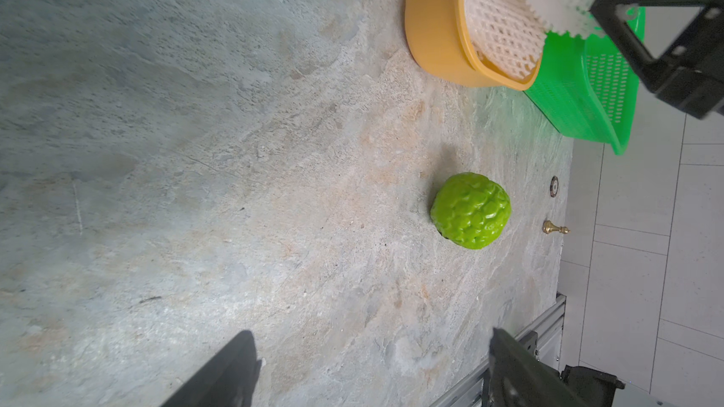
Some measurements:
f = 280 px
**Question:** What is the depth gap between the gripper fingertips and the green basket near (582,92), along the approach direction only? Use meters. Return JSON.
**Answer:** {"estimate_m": 0.268}

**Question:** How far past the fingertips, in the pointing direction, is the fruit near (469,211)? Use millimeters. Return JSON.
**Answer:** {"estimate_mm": 156}

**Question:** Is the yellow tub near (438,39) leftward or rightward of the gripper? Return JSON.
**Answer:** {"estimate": "right"}

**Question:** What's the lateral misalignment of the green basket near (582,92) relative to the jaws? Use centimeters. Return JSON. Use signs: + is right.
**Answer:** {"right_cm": 23.8}

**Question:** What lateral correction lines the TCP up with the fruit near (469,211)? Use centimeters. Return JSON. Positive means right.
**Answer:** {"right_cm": 8.6}

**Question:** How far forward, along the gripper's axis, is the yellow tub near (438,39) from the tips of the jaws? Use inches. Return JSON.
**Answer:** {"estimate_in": 7.1}

